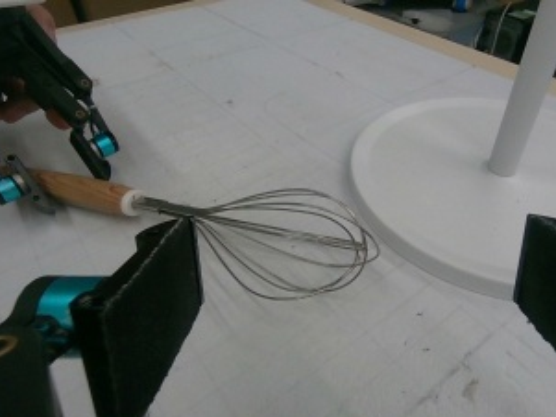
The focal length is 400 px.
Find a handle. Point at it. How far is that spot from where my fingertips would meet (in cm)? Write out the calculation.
Where the fingertips would meet: at (347, 244), depth: about 11.2 cm
Handle: at (108, 198), depth: about 24.8 cm
Ahead = object depth - fingertip depth = 24.8 - 11.2 = 13.6 cm
Right of the fingertips: about -13.7 cm
Down from the fingertips: about -2.1 cm
Straight-line distance = sqrt(ahead^2 + right^2 + down^2) = sqrt(13.6^2 + (-13.7)^2 + (-2.1)^2) = 19.4 cm
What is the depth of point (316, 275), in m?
0.221
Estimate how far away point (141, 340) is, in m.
0.069
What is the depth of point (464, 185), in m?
0.259
